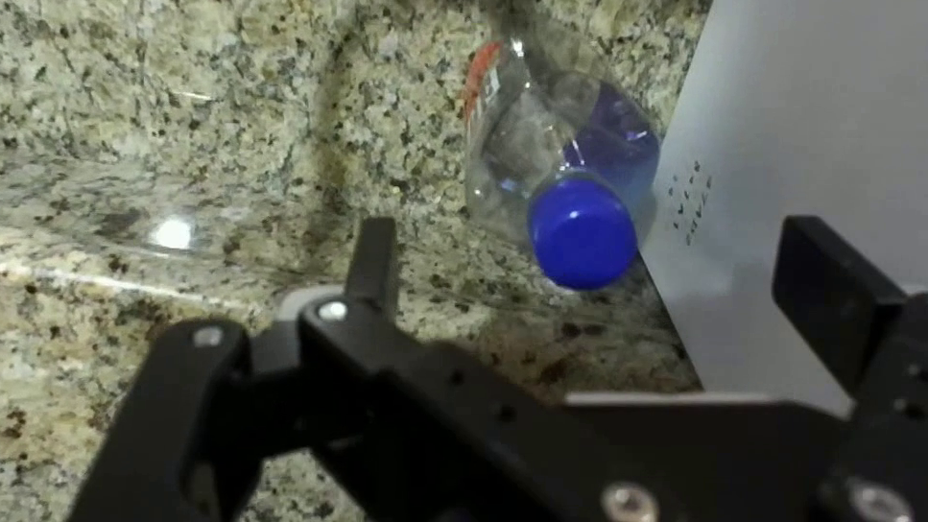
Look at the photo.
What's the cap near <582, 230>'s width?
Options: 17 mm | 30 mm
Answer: 30 mm
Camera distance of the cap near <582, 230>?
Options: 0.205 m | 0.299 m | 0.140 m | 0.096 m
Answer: 0.205 m
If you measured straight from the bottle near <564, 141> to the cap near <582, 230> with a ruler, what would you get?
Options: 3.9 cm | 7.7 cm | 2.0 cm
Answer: 3.9 cm
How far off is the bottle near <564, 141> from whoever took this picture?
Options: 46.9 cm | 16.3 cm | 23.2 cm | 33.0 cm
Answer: 23.2 cm
